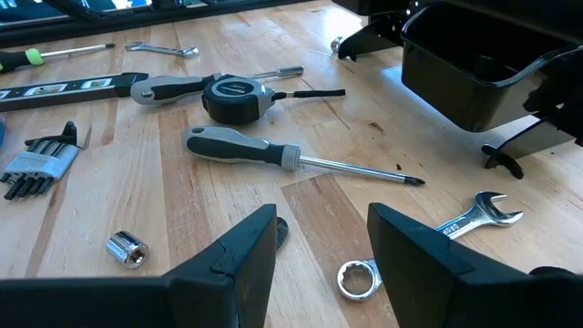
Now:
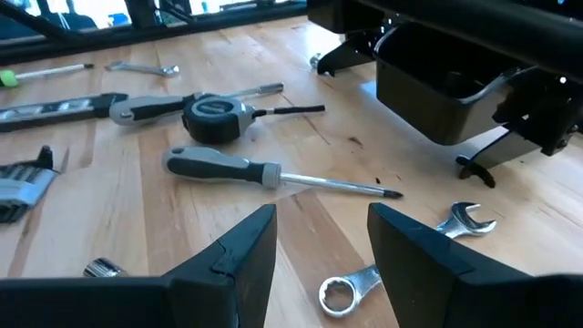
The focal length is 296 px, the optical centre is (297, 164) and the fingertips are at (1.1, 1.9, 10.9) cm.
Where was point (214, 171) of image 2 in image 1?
[233, 152]
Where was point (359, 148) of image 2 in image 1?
[380, 134]
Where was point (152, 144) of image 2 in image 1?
[172, 123]
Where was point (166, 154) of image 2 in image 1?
[185, 133]
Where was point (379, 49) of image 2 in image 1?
[407, 30]
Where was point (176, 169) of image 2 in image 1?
[195, 148]
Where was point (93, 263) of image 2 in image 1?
[115, 236]
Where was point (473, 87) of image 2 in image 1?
[505, 72]
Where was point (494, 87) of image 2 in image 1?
[530, 70]
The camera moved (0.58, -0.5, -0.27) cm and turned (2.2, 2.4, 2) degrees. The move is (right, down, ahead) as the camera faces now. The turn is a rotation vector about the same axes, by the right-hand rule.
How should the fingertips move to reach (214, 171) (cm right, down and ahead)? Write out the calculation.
In image 1: (233, 152)
Lens distortion: small
Corrected for the turn = (233, 152) rotated by (-2.2, -2.4, -2) degrees = (220, 166)
Parallax in x = 220 − 214 = 6 px, too small to triangulate
Depth ≈ 24.2 cm
Right of the camera = (x − centre x) × depth / focal length = (214 − 297) × 24.2 / 296 = -6.8 cm
Down from the camera = (y − centre y) × depth / focal length = (171 − 164) × 24.2 / 296 = 0.6 cm
Offset = (right, down, depth) − fingertips = (-6.8, 0.6, 24.2) − (1.1, 1.9, 10.9) = (-7.9, -1.3, 13.3) cm
Between the fingers? no
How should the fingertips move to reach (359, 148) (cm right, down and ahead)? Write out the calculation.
In image 1: (380, 134)
Lens distortion: small
Corrected for the turn = (380, 134) rotated by (-2.2, -2.4, -2) degrees = (366, 143)
Parallax in x = 366 − 359 = 7 px, too small to triangulate
Depth ≈ 28.7 cm
Right of the camera = (x − centre x) × depth / focal length = (359 − 297) × 28.7 / 296 = 6.0 cm
Down from the camera = (y − centre y) × depth / focal length = (148 − 164) × 28.7 / 296 = -1.6 cm
Offset = (right, down, depth) − fingertips = (6.0, -1.6, 28.7) − (1.1, 1.9, 10.9) = (4.9, -3.5, 17.8) cm
Between the fingers? no
